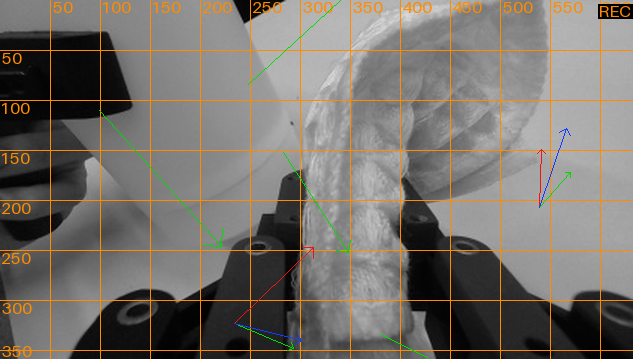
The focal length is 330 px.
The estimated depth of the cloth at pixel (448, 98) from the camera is 102mm.
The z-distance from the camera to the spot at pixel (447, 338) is 66mm.
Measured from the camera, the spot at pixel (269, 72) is 360mm away.
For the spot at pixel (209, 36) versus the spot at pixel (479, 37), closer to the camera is the spot at pixel (479, 37).
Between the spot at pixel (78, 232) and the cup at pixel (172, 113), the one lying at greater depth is the spot at pixel (78, 232).
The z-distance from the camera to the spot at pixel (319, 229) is 72mm.
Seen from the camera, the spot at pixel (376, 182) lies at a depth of 80mm.
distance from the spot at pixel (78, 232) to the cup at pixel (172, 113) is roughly 197mm
